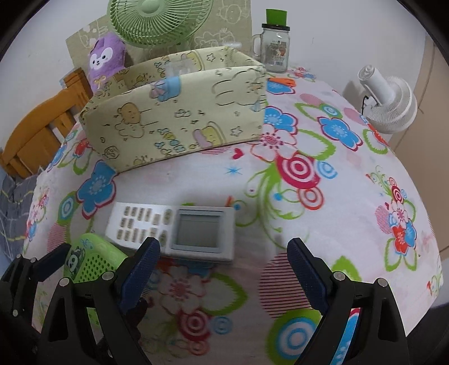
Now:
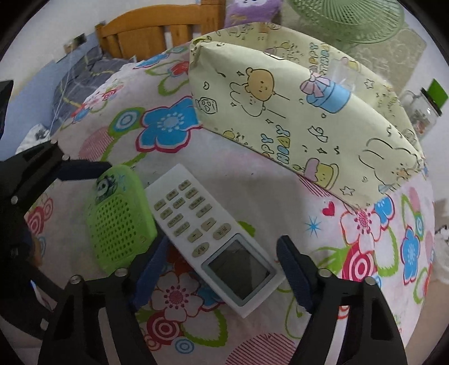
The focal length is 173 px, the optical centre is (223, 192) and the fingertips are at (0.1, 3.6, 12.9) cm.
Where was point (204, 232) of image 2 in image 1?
[157, 226]
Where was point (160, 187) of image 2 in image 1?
[114, 224]
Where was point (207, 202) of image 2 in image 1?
[147, 208]
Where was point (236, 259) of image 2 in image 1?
[192, 226]
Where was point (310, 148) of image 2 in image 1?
[186, 126]
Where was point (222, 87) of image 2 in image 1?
[112, 133]
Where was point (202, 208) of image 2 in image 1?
[145, 213]
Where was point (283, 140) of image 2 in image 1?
[168, 136]
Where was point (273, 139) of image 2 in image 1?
[162, 141]
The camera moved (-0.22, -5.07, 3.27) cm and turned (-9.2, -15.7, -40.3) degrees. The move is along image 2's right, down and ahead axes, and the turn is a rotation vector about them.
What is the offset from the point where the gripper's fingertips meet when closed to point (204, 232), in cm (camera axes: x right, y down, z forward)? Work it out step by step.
Same point in image 1: (157, 226)
Lens distortion: small
With the camera's turn undone = (157, 226) rotated by (9.2, 15.7, 40.3) degrees = (207, 167)
Parallax in y = 167 - 232 = -65 px
Pixels from centre = 167 - 192 = -25 px
Depth = (focal length * move down - pixels from centre * move ahead) / parallax = (173 * (-5.07) - (-25) * 3.27) / (-65) = (-877.11 - (-81.75)) / (-65) = -795.36 / (-65) = 12.2 cm
Right of the camera = (x - centre x) * depth / focal length = (204 - 223) * 12.2 / 173 = -1.3 cm
Down from the camera = (y - centre y) * depth / focal length = (232 - 192) * 12.2 / 173 = 2.8 cm
From the fingertips = (right, down, depth) - fingertips = (-1.3, 2.8, 12.2) - (0.1, 3.6, 12.9) = (-1.4, -0.8, -0.7) cm
Between the fingers? yes
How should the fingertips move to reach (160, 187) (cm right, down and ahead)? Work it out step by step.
Same point in image 1: (114, 224)
Lens distortion: too large to triangulate
Depth by eye ~ 13.0 cm
Right of the camera ~ -4.9 cm
Down from the camera ~ -0.3 cm
From the fingertips = (right, down, depth) - fingertips = (-4.9, -0.3, 13.0) - (0.1, 3.6, 12.9) = (-5.0, -3.9, 0.1) cm
Between the fingers? no
